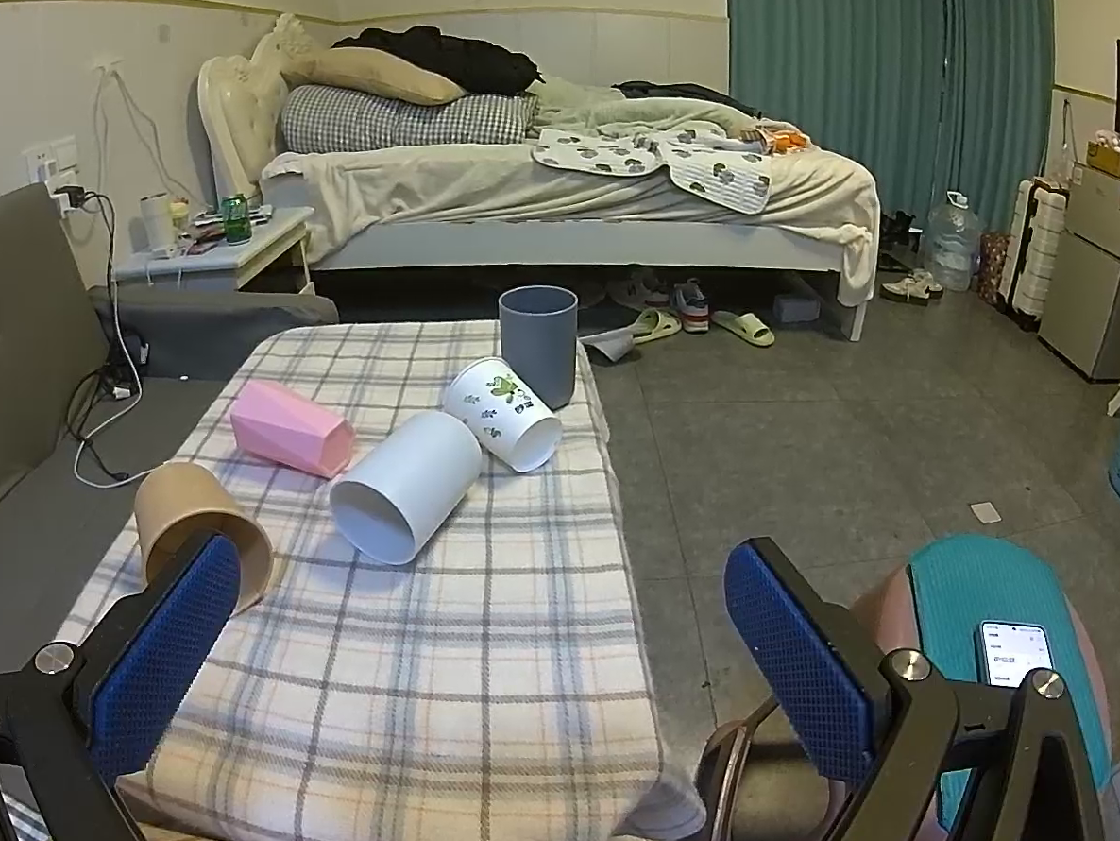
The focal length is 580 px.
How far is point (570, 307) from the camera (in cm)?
50.7
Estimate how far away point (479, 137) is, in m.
1.719
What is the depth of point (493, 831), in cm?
21.2
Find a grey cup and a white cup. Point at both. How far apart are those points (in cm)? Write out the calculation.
Grey cup: pixel (535, 318), depth ≈ 49.6 cm
White cup: pixel (488, 395), depth ≈ 46.3 cm
Offset across the image ≈ 7.5 cm
Depth offset = 49.6 - 46.3 = 3.3 cm
Total distance = √(offset across the image² + depth offset²) = √(7.5² + 3.3²) = 8.2 cm
